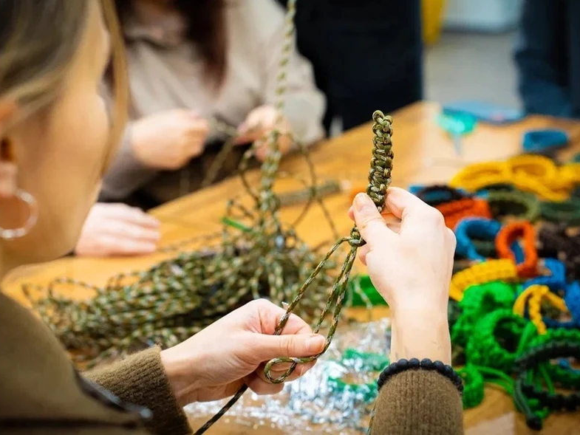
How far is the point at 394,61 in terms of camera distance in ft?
6.09

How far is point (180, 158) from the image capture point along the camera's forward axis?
134cm

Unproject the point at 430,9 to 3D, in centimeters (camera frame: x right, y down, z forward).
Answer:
(82, -121, 440)

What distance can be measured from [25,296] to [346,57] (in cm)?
110

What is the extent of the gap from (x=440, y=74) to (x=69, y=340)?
3.29 m

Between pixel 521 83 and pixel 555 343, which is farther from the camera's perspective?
pixel 521 83

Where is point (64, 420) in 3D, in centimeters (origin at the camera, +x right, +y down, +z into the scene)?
(-13, 12, 44)

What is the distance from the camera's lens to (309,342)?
62 cm

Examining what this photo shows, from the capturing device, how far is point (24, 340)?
1.52 ft

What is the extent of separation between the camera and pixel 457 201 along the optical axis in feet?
3.47

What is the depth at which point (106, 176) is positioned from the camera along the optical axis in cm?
139

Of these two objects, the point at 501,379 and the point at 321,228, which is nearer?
the point at 501,379

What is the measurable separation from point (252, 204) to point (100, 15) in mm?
693

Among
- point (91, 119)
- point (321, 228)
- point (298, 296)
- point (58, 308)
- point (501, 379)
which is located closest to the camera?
point (91, 119)

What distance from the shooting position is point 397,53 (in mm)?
1862

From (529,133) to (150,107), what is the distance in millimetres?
726

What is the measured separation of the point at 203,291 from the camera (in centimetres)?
90

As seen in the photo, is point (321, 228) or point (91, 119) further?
point (321, 228)

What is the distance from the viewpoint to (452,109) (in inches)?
61.0

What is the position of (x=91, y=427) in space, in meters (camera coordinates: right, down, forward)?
(-0.12, 0.12, 0.45)

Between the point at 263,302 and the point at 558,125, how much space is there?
1012mm

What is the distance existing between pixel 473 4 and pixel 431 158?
3537mm

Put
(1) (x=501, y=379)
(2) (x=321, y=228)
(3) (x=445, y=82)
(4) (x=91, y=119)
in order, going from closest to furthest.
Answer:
(4) (x=91, y=119) → (1) (x=501, y=379) → (2) (x=321, y=228) → (3) (x=445, y=82)
